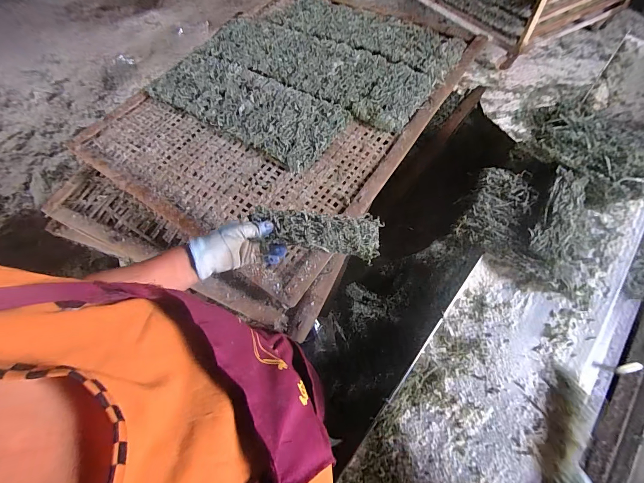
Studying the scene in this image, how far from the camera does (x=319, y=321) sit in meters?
1.378

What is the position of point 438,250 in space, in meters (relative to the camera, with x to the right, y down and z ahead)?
(0.577, 0.046, 1.581)

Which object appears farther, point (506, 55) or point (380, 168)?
point (506, 55)

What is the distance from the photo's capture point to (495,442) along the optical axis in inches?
18.35

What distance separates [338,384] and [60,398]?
1.154 metres

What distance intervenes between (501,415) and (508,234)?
0.990ft

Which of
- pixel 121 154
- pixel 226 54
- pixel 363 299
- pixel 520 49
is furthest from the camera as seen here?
pixel 520 49

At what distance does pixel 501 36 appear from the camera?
2253 millimetres

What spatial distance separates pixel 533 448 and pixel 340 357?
0.876 metres

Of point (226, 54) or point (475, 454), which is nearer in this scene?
point (475, 454)

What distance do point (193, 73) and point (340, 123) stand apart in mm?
521

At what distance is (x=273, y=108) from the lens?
858mm

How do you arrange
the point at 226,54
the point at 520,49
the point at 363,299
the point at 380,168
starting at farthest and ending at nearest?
the point at 520,49 > the point at 363,299 > the point at 226,54 > the point at 380,168

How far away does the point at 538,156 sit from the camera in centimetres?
65.6

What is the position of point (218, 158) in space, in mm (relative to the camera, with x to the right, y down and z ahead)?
(-263, -211, 812)

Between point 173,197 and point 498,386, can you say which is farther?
point 173,197

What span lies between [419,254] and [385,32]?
95.1 centimetres

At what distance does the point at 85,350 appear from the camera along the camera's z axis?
0.216 metres

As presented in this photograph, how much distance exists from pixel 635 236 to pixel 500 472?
0.519 meters

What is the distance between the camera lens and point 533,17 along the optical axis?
6.670 ft

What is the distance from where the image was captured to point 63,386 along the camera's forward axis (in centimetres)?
18.9

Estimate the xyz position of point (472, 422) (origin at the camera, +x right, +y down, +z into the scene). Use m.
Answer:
(0.226, 0.271, 0.480)

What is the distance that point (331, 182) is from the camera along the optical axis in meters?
0.745
